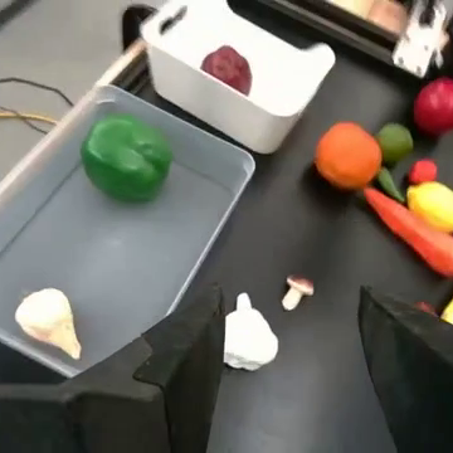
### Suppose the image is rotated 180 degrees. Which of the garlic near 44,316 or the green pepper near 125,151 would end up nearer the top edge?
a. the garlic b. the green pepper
a

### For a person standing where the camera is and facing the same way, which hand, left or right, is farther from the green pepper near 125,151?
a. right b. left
a

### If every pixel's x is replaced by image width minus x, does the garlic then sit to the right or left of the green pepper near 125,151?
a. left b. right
b

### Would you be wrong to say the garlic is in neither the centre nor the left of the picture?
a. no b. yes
b

